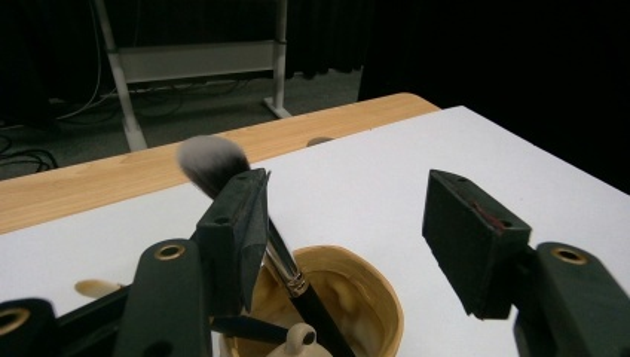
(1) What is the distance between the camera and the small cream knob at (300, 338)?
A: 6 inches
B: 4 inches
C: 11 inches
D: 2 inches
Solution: B
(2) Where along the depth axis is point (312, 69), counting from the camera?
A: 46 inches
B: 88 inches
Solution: B
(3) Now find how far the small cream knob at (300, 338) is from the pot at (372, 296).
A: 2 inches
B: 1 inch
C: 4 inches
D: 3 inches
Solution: D
